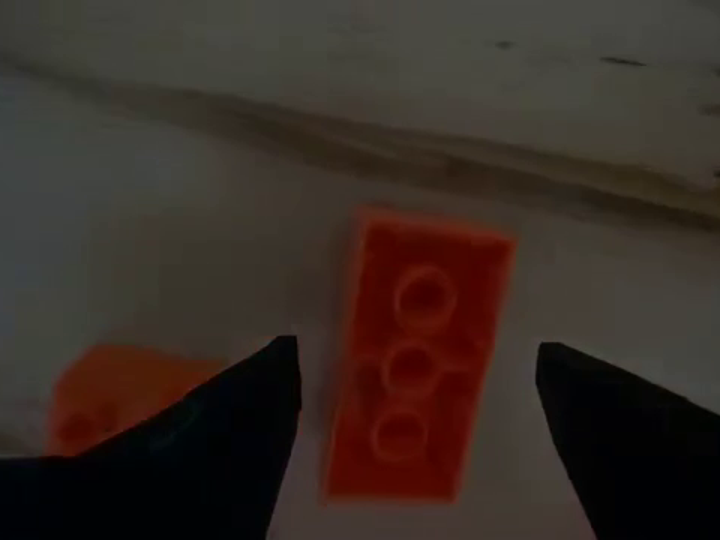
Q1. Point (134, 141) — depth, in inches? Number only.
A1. 4.2

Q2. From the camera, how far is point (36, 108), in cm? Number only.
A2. 10.4

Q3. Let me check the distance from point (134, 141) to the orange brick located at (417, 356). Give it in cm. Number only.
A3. 7.7

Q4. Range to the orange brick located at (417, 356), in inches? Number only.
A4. 4.0

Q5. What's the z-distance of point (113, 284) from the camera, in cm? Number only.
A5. 11.4

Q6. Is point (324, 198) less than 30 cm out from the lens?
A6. yes

